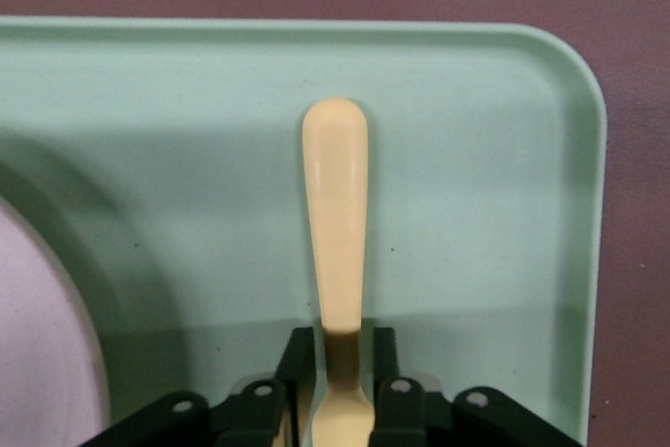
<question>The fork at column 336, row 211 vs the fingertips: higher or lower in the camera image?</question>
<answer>higher</answer>
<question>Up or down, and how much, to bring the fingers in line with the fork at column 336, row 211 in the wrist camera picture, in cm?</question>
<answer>5.4 up</answer>
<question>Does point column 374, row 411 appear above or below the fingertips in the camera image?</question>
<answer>below</answer>
